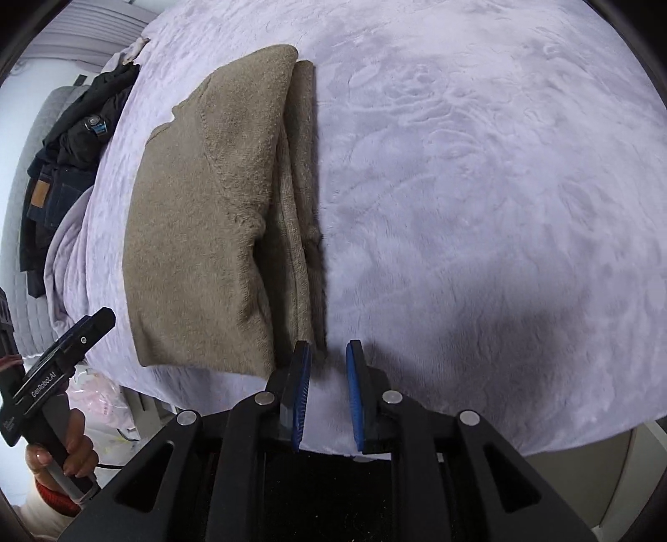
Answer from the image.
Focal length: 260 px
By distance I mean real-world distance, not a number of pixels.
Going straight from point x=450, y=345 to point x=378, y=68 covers 17.5 cm.
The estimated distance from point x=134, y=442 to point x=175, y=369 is 119.8 cm.
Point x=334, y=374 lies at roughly 15.1 cm from the camera.
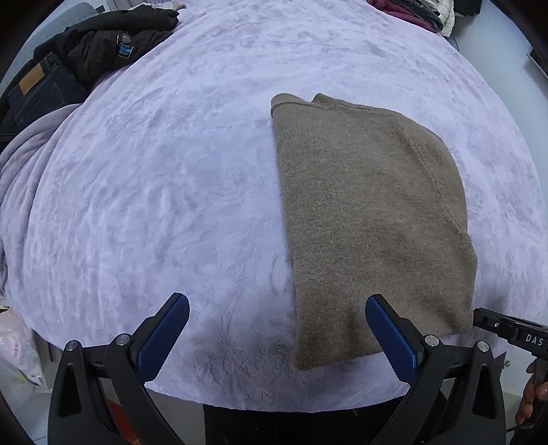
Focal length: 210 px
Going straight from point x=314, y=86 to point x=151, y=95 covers 29.8 cm.
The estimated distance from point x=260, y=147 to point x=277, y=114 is 4.7 cm.
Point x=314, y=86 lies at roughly 26.8 cm from the camera.
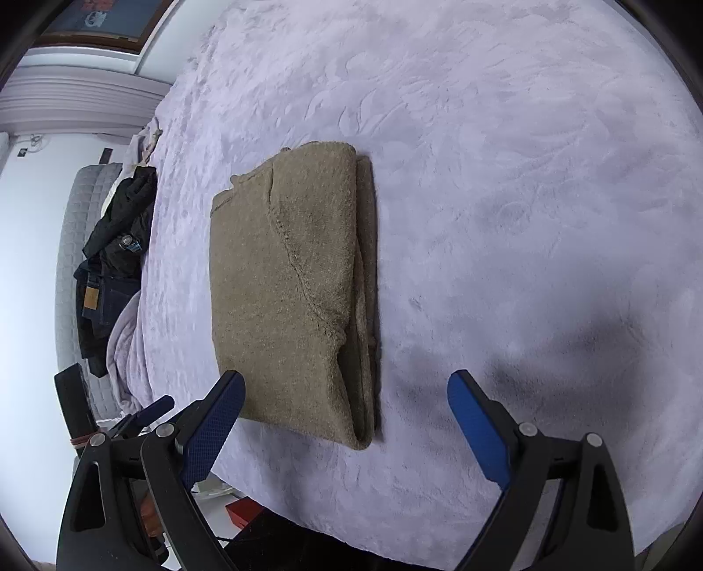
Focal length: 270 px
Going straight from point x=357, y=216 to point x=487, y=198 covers 10.6 cm.
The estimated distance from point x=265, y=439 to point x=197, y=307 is 28.0 cm.
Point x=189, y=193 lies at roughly 49.0 cm from the camera.
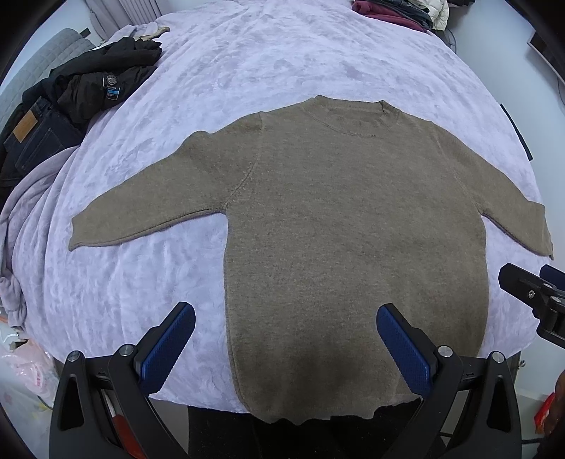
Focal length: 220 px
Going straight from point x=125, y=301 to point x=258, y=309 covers 23.0 cm.
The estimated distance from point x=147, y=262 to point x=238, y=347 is 19.3 cm.
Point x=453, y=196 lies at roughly 27.3 cm from the camera.
